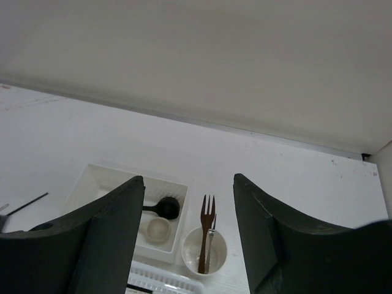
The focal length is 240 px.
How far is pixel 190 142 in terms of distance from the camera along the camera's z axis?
0.614 metres

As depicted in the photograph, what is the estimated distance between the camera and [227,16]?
0.428 meters

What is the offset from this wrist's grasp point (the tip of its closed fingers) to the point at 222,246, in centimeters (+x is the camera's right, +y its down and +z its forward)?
(4.7, 14.4, 25.6)

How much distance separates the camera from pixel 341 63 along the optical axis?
1.478 ft

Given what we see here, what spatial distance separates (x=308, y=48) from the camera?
44.3 cm

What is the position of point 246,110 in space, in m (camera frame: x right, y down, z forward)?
(0.123, -0.095, 0.611)

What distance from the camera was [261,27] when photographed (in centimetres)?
43.1

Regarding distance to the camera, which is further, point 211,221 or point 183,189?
point 183,189

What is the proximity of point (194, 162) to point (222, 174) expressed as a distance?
74mm

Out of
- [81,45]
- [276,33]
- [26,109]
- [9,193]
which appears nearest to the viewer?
[276,33]

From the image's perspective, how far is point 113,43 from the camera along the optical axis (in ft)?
1.748

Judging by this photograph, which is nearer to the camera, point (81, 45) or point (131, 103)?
point (81, 45)

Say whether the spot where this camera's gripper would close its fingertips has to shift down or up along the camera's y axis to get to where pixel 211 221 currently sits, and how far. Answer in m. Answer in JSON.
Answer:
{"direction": "down", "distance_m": 0.102}

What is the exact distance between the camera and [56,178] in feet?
1.768

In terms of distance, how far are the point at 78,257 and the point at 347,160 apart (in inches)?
26.79

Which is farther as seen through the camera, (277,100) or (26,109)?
(26,109)

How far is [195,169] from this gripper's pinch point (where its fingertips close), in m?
0.423

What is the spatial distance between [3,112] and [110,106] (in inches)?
10.97

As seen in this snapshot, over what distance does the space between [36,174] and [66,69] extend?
0.285m

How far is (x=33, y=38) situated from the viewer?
0.573 metres

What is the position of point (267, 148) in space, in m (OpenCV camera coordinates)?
(0.177, 0.000, 0.616)

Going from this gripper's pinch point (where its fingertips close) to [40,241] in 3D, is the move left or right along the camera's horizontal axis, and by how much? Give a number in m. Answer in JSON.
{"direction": "left", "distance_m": 0.028}

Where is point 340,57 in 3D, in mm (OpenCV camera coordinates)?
(265, -169, 442)

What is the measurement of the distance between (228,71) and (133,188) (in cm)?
45.4

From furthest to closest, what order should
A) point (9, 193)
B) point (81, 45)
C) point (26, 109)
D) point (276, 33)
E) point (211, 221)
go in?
point (26, 109) > point (81, 45) > point (9, 193) > point (276, 33) > point (211, 221)

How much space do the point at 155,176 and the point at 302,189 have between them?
33.7 cm

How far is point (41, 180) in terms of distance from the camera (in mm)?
533
